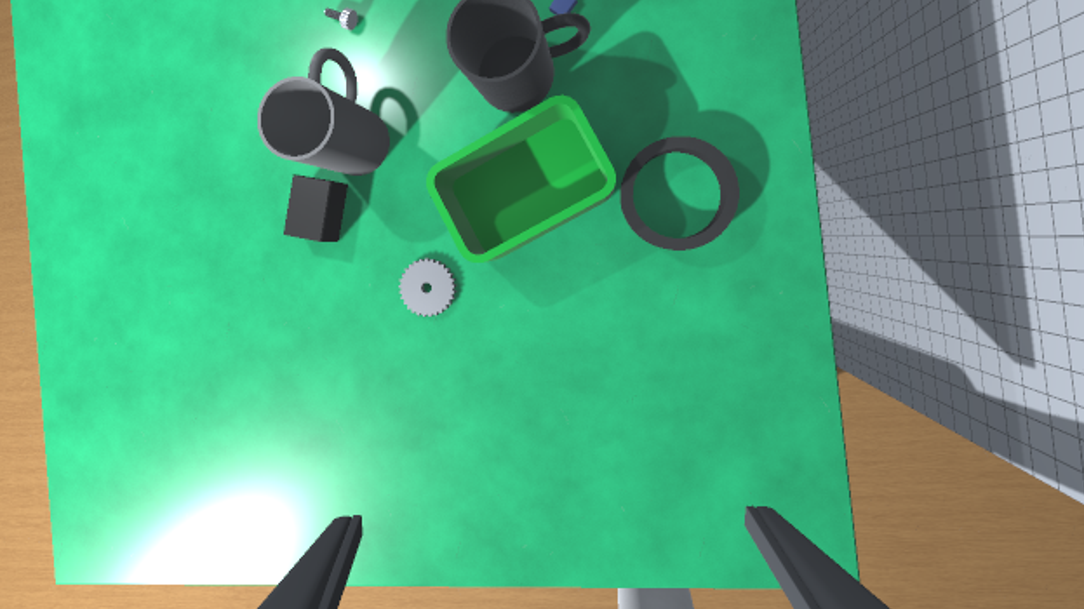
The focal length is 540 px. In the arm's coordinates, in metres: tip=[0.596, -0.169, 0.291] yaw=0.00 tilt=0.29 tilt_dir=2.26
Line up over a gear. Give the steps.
Gear: at (418, 293)
Where the gripper would land: (592, 303)
Gap right in the picture ~ -0.162 m
Gap up in the picture ~ 0.009 m
Picture right, in the arm's axes = (cos(yaw), sin(yaw)) = (cos(0.00), sin(0.00)) = (1.000, 0.000)
Picture up, in the arm's axes = (-sin(yaw), cos(yaw)) = (0.000, 1.000)
Move = gap right * picture right + gap up * picture up = -0.162 * (1.000, 0.000) + 0.009 * (0.000, 1.000) = (-0.162, 0.009) m
Goal = tip + move = (0.596, -0.169) + (-0.162, 0.009) = (0.434, -0.160) m
Length of the move = sqrt((-0.162)**2 + 0.009**2) = 0.162 m
Already lined up (within 0.02 m)? 0.162 >= 0.02, so no
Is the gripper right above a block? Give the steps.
Block: at (315, 209)
Where the gripper would land: (592, 303)
Gap right in the picture ~ -0.250 m
Gap up in the picture ~ 0.087 m
Picture right, in the arm's axes = (cos(yaw), sin(yaw)) = (cos(0.00), sin(0.00)) = (1.000, 0.000)
Picture up, in the arm's axes = (-sin(yaw), cos(yaw)) = (0.000, 1.000)
Move = gap right * picture right + gap up * picture up = -0.250 * (1.000, 0.000) + 0.087 * (0.000, 1.000) = (-0.250, 0.087) m
Goal = tip + move = (0.596, -0.169) + (-0.250, 0.087) = (0.346, -0.082) m
Length of the move = sqrt((-0.250)**2 + 0.087**2) = 0.265 m
Lined up (within 0.02 m)? 0.265 >= 0.02, so no
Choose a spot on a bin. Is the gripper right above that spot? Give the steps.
Bin: at (521, 180)
Where the gripper would land: (592, 303)
Gap right in the picture ~ -0.064 m
Gap up in the picture ~ 0.113 m
Picture right, in the arm's axes = (cos(yaw), sin(yaw)) = (cos(0.00), sin(0.00)) = (1.000, 0.000)
Picture up, in the arm's axes = (-sin(yaw), cos(yaw)) = (0.000, 1.000)
Move = gap right * picture right + gap up * picture up = -0.064 * (1.000, 0.000) + 0.113 * (0.000, 1.000) = (-0.064, 0.113) m
Goal = tip + move = (0.596, -0.169) + (-0.064, 0.113) = (0.532, -0.056) m
Length of the move = sqrt((-0.064)**2 + 0.113**2) = 0.130 m
Lined up (within 0.02 m)? 0.130 >= 0.02, so no
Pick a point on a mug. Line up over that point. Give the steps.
Mug: at (505, 42)
Where the gripper would land: (592, 303)
Gap right in the picture ~ -0.077 m
Gap up in the picture ~ 0.240 m
Picture right, in the arm's axes = (cos(yaw), sin(yaw)) = (cos(0.00), sin(0.00)) = (1.000, 0.000)
Picture up, in the arm's axes = (-sin(yaw), cos(yaw)) = (0.000, 1.000)
Move = gap right * picture right + gap up * picture up = -0.077 * (1.000, 0.000) + 0.240 * (0.000, 1.000) = (-0.077, 0.240) m
Goal = tip + move = (0.596, -0.169) + (-0.077, 0.240) = (0.519, 0.071) m
Length of the move = sqrt((-0.077)**2 + 0.240**2) = 0.252 m
Already lined up (within 0.02 m)? 0.252 >= 0.02, so no
